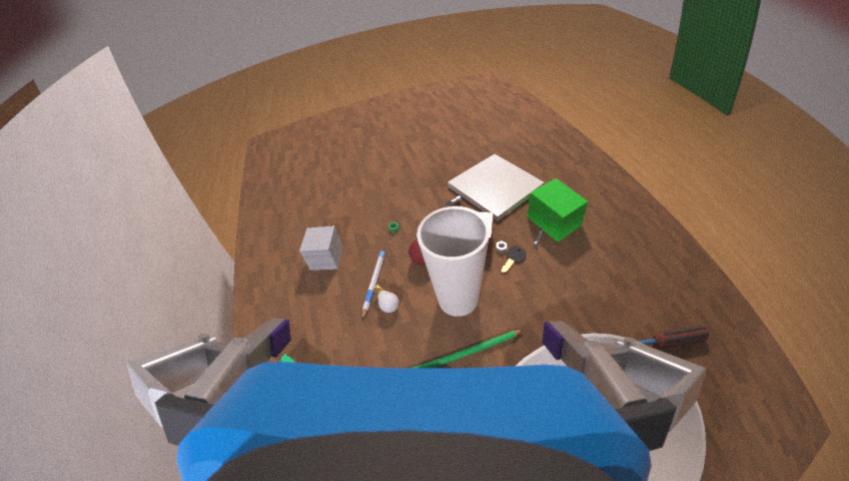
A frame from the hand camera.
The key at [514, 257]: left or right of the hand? Right.
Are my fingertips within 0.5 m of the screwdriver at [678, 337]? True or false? True.
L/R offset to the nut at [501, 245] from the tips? Right by 10.5 cm.
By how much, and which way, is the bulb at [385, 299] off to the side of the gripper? Left by 3.6 cm.
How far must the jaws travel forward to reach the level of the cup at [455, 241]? 23.1 cm.
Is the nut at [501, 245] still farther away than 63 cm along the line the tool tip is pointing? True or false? False.
